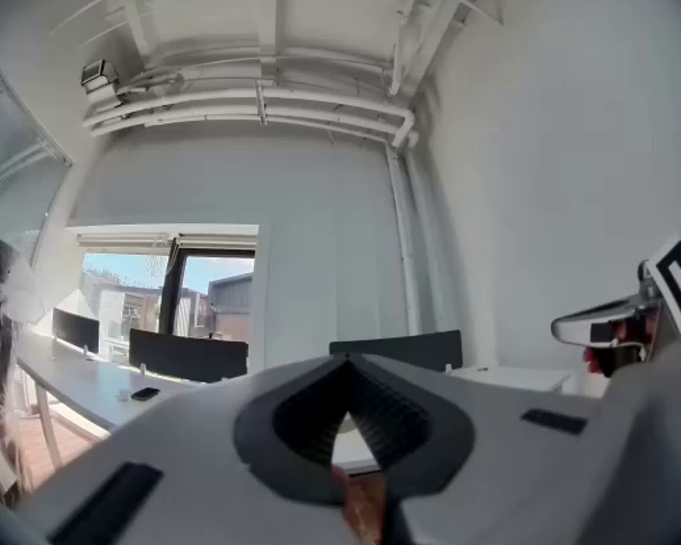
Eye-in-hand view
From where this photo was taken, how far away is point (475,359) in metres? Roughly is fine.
1.3
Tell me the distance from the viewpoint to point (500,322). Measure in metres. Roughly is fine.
1.1
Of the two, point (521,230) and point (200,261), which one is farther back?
point (200,261)
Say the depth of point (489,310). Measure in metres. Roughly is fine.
1.2
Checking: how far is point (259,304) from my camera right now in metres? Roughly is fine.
1.2
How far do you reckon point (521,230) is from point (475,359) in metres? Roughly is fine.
1.0
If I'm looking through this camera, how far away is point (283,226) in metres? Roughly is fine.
1.4
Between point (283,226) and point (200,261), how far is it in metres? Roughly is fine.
0.8
